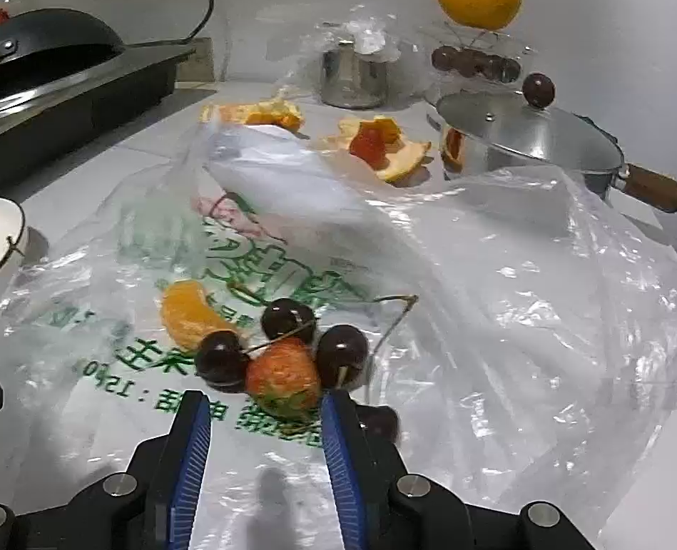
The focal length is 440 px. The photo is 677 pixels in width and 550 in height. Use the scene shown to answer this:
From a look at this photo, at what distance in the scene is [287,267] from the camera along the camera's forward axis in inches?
10.24

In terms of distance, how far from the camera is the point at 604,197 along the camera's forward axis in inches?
11.85

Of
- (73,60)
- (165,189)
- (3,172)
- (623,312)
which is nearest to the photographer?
(623,312)

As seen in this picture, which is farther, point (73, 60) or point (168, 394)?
point (73, 60)

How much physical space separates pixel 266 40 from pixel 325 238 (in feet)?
1.695

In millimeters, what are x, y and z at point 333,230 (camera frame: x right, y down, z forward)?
(-2, -22, 213)

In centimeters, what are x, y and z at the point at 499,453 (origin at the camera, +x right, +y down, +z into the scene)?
(6.7, 7.0, 15.9)

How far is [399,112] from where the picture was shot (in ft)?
1.747

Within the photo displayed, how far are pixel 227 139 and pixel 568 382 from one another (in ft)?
0.579

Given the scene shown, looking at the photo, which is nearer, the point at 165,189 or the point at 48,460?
the point at 48,460

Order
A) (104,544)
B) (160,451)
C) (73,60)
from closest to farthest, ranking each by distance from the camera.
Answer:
(104,544), (160,451), (73,60)

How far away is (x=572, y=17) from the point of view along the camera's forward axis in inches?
17.94

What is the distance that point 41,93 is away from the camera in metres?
0.354

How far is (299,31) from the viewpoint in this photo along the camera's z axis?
580 millimetres

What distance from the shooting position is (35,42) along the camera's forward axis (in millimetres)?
418

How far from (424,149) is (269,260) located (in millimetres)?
182

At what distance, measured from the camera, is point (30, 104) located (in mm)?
338

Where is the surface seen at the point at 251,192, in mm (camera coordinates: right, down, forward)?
(-41, -40, 208)

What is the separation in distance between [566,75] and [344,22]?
1.029 ft

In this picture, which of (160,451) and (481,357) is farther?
(481,357)

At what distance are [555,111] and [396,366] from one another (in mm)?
264

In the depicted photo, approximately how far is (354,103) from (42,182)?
14.98 inches

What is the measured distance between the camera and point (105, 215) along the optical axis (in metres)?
0.244
